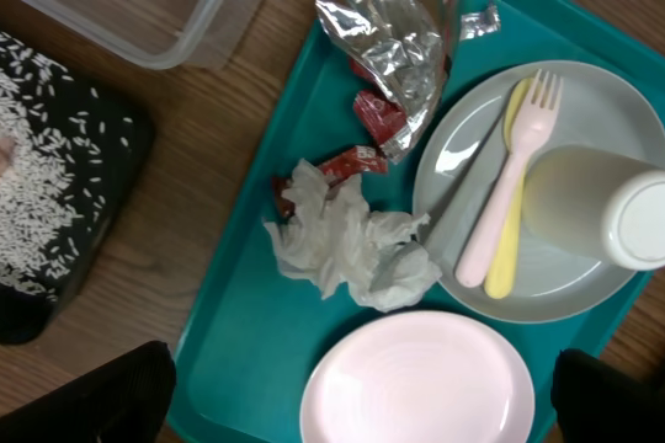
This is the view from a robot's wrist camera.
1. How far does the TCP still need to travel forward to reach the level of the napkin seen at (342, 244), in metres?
0.146 metres.
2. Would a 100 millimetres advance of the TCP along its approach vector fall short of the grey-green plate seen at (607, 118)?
Yes.
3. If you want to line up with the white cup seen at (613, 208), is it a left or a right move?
Right.
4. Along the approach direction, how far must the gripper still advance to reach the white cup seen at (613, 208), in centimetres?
12.5 centimetres.
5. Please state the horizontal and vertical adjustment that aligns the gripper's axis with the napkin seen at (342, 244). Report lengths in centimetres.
1.3 centimetres left, then 4.9 centimetres down.
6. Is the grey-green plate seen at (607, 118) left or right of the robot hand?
Right.
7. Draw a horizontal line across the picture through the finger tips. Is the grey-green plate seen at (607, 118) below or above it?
Above.
